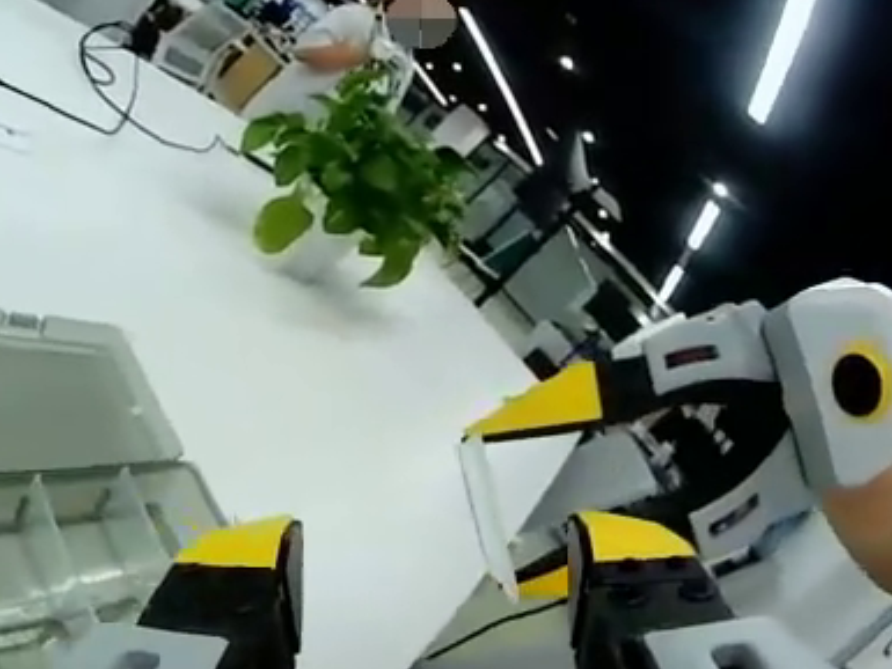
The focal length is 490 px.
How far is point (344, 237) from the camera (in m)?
0.71
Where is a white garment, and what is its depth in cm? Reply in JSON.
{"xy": [351, 24], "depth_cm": 143.5}
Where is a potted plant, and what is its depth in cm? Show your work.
Position in the image: (381, 190)
Edges: (255, 236), (434, 148)
Span in the image = sqrt((434 - 255)**2 + (236 - 148)**2) = 199 px
True span ~ 28.1 cm
Distance = focal length * true span / span in the image = 490 * 28.1 / 199 = 69.2 cm
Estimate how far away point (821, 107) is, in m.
2.15
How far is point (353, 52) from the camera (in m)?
1.43
